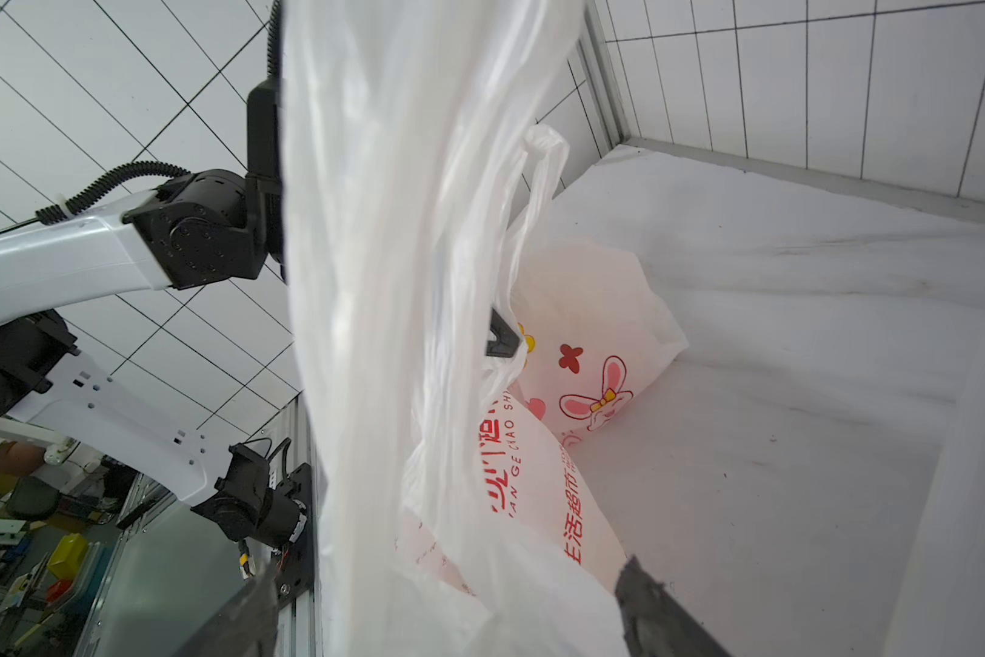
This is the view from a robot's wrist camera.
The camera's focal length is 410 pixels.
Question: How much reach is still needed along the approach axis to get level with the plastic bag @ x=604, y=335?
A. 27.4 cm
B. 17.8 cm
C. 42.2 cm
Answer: A. 27.4 cm

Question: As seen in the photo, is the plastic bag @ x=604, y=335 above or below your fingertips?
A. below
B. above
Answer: B. above

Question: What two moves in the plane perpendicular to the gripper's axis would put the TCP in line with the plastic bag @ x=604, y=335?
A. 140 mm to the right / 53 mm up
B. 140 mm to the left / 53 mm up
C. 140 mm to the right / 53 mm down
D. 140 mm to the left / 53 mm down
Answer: C. 140 mm to the right / 53 mm down

